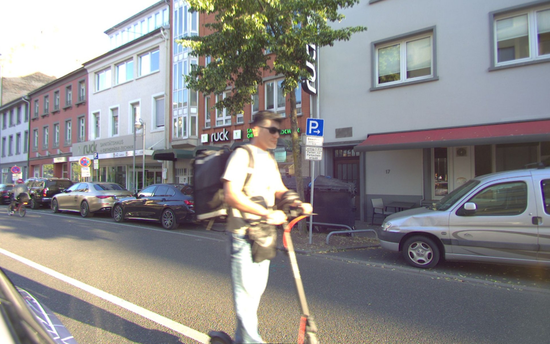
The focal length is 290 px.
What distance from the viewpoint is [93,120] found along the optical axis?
69.5 feet

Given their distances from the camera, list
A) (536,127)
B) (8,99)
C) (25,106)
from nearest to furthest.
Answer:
1. (536,127)
2. (25,106)
3. (8,99)

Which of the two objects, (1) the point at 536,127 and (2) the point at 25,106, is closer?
(1) the point at 536,127

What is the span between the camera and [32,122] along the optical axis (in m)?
27.7

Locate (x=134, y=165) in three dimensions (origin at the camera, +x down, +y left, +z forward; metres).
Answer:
(-0.32, 8.79, 18.42)

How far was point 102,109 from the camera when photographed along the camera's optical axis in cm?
2037

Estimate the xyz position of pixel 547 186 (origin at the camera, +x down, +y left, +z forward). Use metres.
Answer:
(0.22, -4.05, 4.18)

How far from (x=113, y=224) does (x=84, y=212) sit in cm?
283

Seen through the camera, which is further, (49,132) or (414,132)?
(49,132)

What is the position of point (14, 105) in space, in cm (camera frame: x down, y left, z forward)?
(-661, 2664, 2974)

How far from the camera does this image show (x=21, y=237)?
7385mm

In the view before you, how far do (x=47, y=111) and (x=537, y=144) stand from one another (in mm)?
33919

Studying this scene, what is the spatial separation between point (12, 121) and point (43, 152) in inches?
408

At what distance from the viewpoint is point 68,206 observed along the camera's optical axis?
12.8 meters

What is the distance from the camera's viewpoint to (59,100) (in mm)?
25417

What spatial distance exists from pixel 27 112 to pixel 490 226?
37958 mm

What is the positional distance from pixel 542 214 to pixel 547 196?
27cm

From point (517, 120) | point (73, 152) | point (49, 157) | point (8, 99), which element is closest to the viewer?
point (517, 120)

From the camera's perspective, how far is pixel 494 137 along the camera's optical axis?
6586mm

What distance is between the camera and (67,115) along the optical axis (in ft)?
77.2

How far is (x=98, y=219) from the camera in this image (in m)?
11.5

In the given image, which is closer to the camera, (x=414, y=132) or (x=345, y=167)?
(x=414, y=132)

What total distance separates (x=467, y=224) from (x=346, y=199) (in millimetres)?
3394
